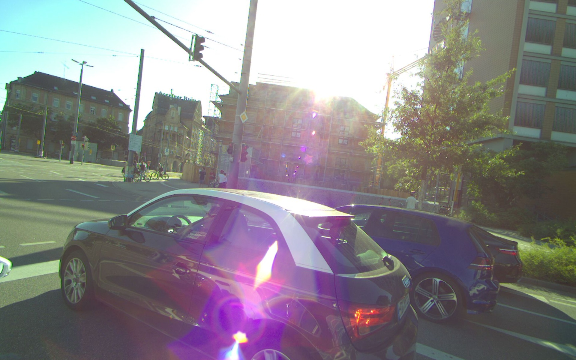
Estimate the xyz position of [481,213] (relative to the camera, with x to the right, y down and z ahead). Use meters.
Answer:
(15.28, 1.91, 23.49)

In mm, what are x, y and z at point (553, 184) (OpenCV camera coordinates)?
(22205, -327, 24836)

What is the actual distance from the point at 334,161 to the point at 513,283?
3274 cm

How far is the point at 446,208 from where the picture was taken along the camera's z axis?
34.5 meters

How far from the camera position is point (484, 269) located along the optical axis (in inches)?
153

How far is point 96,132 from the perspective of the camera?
7126 centimetres

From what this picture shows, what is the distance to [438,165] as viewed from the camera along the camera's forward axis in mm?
8794

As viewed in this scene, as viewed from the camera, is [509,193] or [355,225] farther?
[509,193]

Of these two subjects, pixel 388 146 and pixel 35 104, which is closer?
pixel 388 146

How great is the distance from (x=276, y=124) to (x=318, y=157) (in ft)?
22.0

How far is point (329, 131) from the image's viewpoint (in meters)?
38.1

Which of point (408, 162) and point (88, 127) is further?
point (88, 127)

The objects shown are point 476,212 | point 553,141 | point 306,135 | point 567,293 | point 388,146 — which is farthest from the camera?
point 306,135

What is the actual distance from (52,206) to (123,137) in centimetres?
7590

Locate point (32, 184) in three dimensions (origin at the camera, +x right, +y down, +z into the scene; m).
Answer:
(-12.82, -0.20, 14.80)

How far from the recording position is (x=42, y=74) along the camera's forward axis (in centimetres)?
7446

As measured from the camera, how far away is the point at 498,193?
24.4m

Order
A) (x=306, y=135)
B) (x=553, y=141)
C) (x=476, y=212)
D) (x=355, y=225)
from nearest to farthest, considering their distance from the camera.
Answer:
(x=355, y=225) → (x=476, y=212) → (x=553, y=141) → (x=306, y=135)

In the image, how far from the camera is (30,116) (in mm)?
61824

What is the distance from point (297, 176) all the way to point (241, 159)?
2423 cm

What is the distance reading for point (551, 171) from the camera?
2106cm

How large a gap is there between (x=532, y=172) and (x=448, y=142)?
61.0 ft

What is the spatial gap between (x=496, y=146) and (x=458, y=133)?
23.2 metres
